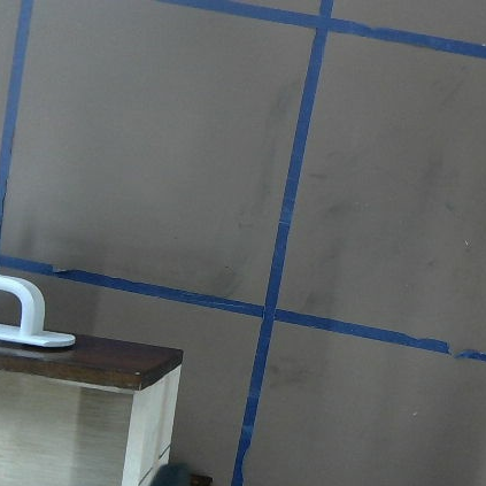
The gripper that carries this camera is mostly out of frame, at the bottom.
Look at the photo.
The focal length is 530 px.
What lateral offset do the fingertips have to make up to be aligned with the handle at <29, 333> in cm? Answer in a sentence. The lateral move that lines the hand up with the handle at <29, 333> is 17.2 cm left.
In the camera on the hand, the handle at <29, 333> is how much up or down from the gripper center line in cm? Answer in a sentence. In the end effector frame, the vertical misalignment between the approach axis and the handle at <29, 333> is 1.2 cm up.
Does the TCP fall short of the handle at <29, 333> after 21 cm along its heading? Nope
